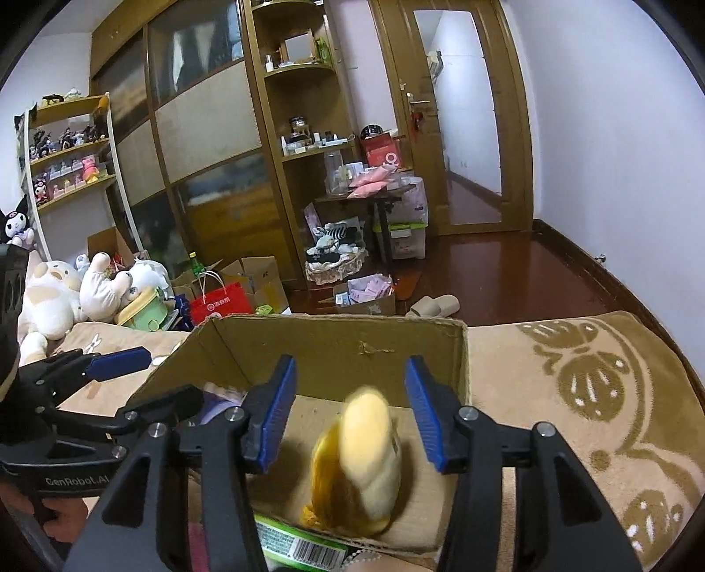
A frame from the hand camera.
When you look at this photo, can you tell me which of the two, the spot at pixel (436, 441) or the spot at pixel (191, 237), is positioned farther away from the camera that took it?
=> The spot at pixel (191, 237)
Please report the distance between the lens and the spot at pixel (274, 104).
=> Roughly 1.01 m
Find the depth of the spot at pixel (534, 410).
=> Roughly 0.20 m
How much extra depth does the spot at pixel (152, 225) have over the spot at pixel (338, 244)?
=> Roughly 0.21 m
